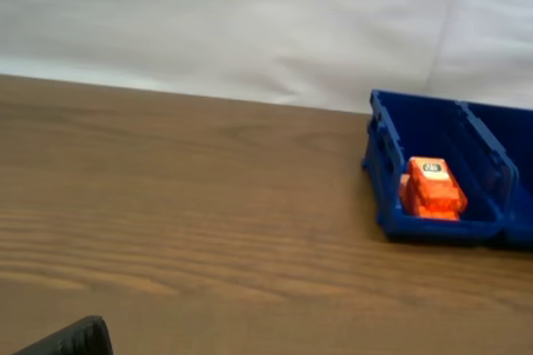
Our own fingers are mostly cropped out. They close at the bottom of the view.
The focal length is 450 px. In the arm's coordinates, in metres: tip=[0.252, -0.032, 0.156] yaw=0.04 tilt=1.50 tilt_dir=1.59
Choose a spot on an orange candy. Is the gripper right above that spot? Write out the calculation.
Orange candy: at (430, 188)
Going straight down, the gripper lands: below the image
Error right in the image ≈ 0.098 m
Error up in the image ≈ 0.268 m
Image right, in the arm's axes = (cos(yaw), sin(yaw)) = (cos(0.04), sin(0.04)) = (0.999, 0.040)
Image up, in the arm's axes = (-sin(yaw), cos(yaw)) = (-0.040, 0.999)
Move = error right × image right + error up × image up = 0.098 × (0.999, 0.040) + 0.268 × (-0.040, 0.999) = (0.087, 0.272) m
Goal = tip + move = (0.252, -0.032) + (0.087, 0.272) = (0.339, 0.240) m
Length of the move = √(0.087² + 0.272²) = 0.286 m
Lined up (within 0.02 m)? 0.286 ≥ 0.02, so no
